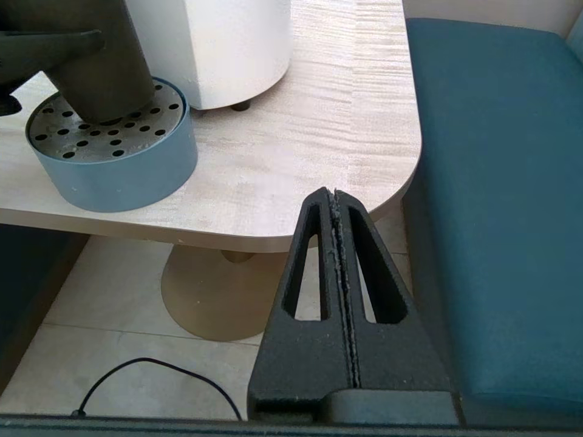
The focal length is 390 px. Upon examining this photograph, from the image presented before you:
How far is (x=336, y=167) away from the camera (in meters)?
0.341

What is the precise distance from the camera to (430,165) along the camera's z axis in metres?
0.804

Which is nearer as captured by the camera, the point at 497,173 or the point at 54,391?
the point at 497,173

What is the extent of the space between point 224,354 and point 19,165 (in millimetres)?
728

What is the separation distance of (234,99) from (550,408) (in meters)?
0.580

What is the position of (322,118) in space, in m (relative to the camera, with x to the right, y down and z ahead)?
(0.031, -0.099, 0.386)

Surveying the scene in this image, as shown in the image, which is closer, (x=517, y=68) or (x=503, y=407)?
(x=503, y=407)

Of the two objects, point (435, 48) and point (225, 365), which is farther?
point (435, 48)

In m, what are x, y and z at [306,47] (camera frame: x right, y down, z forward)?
(0.019, -0.211, 0.482)

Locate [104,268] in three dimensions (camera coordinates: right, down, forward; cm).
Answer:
(-53.4, 14.2, 111.4)

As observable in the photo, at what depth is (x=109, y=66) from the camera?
26.1 cm

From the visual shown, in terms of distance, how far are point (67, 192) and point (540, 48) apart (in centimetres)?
125.9

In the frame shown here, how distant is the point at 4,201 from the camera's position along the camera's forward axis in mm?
308

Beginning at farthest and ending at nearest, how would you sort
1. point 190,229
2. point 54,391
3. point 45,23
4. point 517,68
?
point 517,68, point 54,391, point 190,229, point 45,23

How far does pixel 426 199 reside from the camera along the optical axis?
0.785 m

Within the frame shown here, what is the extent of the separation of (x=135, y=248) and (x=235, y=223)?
0.959 metres

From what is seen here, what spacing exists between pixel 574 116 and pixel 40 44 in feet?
3.393

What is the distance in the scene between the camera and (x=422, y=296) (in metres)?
0.775

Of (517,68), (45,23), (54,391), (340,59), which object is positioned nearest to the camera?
(45,23)

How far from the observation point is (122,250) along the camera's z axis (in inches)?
45.45

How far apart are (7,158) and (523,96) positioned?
3.384 feet

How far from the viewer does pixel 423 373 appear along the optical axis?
0.070 meters

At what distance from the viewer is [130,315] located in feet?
3.348
